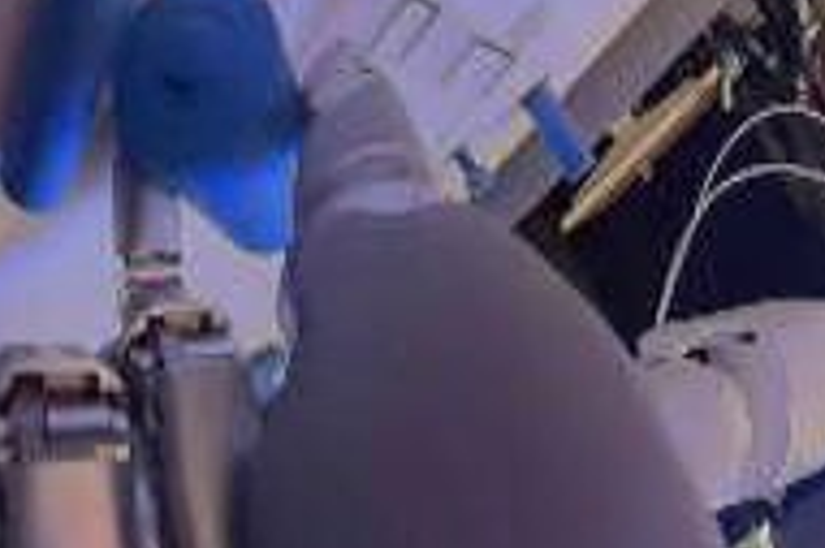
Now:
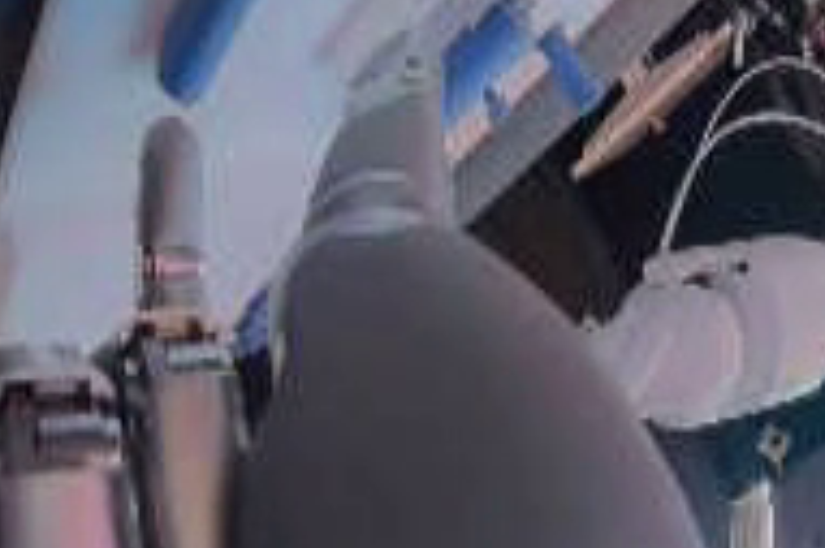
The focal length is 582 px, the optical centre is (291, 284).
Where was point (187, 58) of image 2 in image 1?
[26, 155]
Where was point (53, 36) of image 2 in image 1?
out of view
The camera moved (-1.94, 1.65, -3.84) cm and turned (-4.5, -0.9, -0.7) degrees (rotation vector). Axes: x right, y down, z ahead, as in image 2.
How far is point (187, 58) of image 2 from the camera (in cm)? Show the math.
In image 1: (26, 155)
Lens distortion: too large to triangulate
Depth ~ 13.0 cm
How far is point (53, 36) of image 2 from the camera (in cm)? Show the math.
In image 1: out of view, so can't triangulate
Depth ~ 11.9 cm
